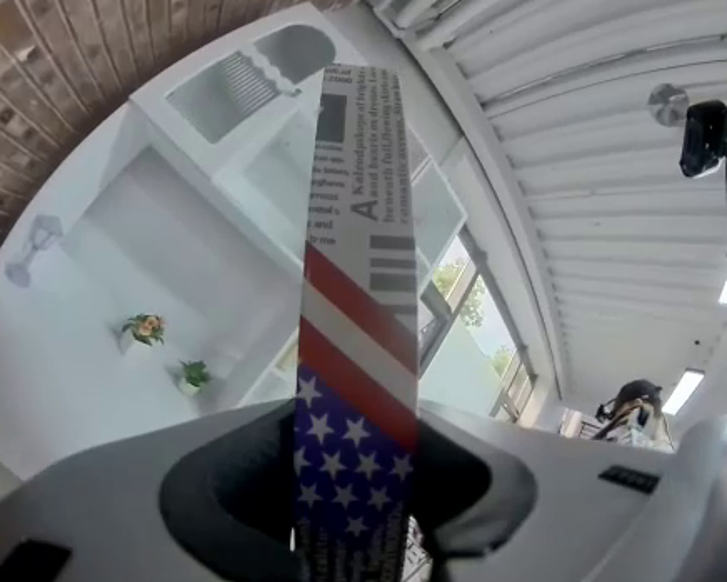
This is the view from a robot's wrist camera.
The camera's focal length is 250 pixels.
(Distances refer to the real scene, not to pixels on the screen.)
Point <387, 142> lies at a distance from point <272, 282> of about 0.850 meters.
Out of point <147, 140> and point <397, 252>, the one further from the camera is point <147, 140>.
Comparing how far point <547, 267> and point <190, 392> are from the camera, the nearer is point <190, 392>.
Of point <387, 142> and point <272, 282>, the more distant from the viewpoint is point <272, 282>.
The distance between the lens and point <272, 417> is 0.087 meters.
